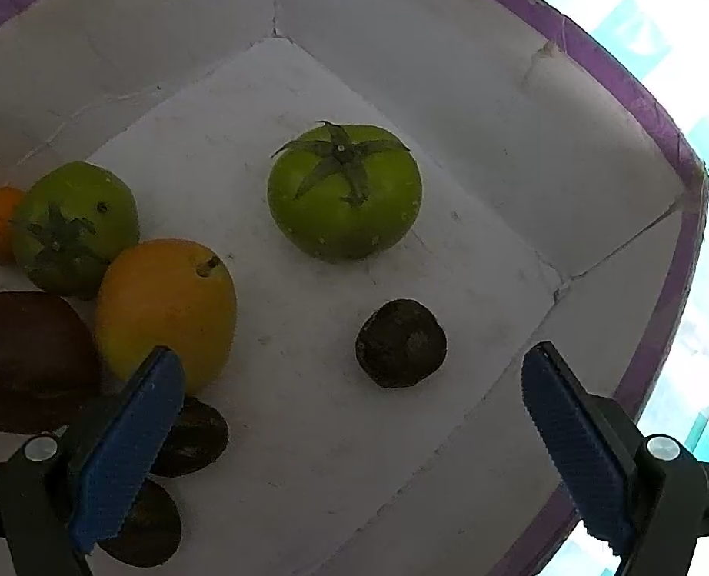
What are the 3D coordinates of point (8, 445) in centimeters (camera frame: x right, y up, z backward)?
(-16.8, -8.4, -17.9)

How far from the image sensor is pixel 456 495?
0.154 metres

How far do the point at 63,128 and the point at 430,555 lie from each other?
0.822 feet

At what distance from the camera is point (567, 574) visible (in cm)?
19.7

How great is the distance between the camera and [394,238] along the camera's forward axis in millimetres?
201

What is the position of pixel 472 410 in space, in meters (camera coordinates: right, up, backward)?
(0.055, -0.058, -0.214)

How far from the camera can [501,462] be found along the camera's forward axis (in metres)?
0.148

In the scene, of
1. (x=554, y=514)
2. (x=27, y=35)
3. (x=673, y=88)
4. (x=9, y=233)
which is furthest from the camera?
(x=673, y=88)

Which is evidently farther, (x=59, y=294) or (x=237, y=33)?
(x=237, y=33)

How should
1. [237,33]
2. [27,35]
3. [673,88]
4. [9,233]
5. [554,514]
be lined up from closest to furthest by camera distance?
1. [554,514]
2. [27,35]
3. [9,233]
4. [237,33]
5. [673,88]

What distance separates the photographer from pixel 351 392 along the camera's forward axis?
211 millimetres

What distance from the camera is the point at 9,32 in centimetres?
13.9

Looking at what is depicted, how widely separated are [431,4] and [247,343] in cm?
17.5

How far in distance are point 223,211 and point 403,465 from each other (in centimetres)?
15.0

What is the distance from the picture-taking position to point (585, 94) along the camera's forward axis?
0.162 m

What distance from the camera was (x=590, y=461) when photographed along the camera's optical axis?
3.05 inches

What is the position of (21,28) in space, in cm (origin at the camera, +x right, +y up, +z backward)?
(-14.5, 10.5, -14.3)

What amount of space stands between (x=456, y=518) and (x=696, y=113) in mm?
344

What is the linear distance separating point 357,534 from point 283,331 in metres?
0.099

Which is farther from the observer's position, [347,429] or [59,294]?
[347,429]

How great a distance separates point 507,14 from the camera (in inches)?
6.44

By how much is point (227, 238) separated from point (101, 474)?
0.166 meters
